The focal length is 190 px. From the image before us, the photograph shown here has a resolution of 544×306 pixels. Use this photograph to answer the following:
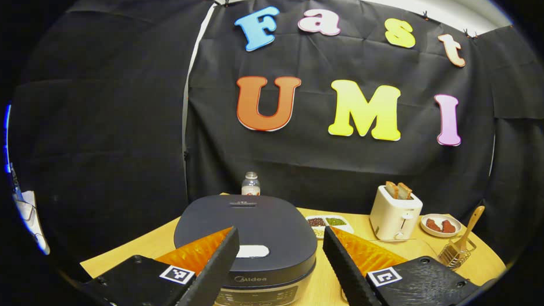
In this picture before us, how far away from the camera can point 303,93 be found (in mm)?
746

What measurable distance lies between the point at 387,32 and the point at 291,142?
0.809 meters

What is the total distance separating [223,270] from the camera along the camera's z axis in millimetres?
98

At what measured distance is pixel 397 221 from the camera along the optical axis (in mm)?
385

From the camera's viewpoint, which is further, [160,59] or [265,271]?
[160,59]

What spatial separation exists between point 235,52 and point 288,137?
565 millimetres

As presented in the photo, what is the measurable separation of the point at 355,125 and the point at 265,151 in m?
0.401

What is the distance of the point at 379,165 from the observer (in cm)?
69.0

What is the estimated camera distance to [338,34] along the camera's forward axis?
0.683 metres

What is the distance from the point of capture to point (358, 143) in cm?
71.0

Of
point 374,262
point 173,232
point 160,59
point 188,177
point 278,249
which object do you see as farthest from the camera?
point 188,177

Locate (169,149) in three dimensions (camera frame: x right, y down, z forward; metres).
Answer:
(-0.493, -0.018, 0.790)

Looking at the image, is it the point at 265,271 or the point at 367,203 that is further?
the point at 367,203

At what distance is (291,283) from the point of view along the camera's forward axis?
0.163 m

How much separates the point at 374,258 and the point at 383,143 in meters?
0.732

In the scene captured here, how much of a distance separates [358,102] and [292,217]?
2.104ft

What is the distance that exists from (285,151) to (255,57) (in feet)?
1.735

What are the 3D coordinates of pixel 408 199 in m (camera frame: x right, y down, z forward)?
(0.394, 0.158, 0.419)

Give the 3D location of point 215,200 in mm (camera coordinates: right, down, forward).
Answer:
(-109, 102, 333)

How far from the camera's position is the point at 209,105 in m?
0.830

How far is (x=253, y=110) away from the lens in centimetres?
79.7

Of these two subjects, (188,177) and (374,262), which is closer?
(374,262)

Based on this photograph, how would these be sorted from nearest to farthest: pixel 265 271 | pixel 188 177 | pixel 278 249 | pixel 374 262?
1. pixel 374 262
2. pixel 265 271
3. pixel 278 249
4. pixel 188 177
